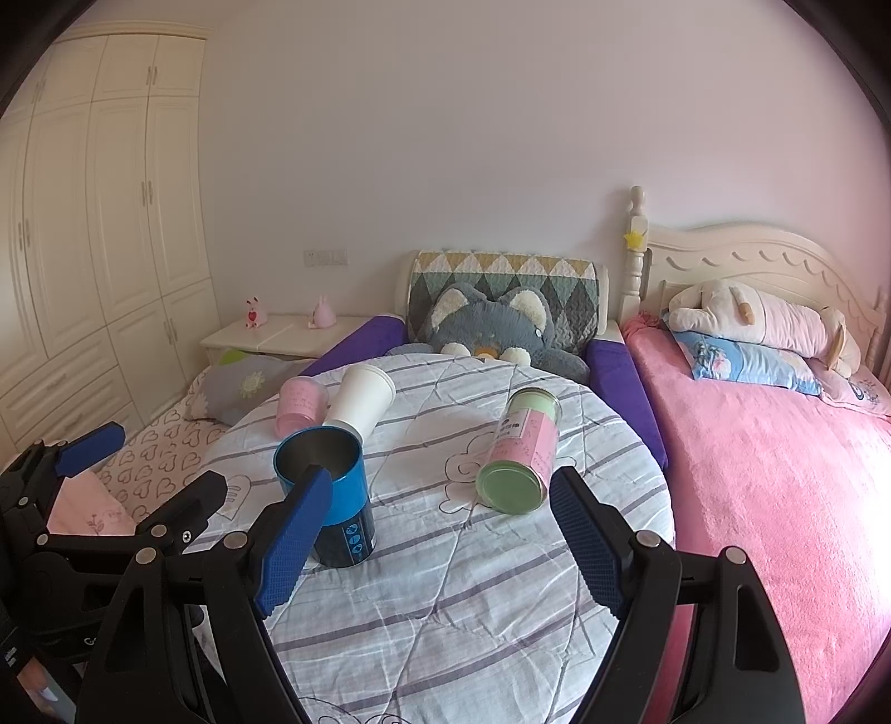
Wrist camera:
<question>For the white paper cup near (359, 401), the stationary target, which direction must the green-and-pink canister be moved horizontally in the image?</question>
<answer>left</answer>
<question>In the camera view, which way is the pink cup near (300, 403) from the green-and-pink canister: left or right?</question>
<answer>left</answer>
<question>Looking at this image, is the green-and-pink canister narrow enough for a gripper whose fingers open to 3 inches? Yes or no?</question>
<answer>Yes.</answer>
